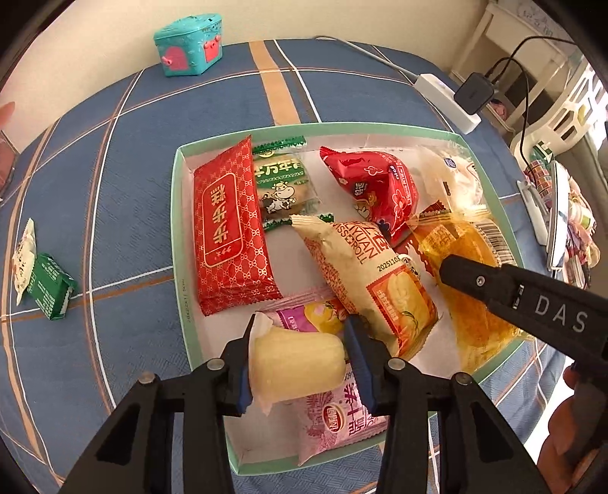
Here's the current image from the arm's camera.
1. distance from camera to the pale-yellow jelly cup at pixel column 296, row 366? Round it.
I'd say 9 centimeters.
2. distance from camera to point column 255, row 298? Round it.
I'd say 13 centimeters.
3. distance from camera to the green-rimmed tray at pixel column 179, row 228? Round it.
I'd say 14 centimeters.
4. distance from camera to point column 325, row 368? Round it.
I'd say 10 centimeters.
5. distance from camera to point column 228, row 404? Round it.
I'd say 6 centimeters.
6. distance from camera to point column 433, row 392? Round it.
I'd say 6 centimeters.
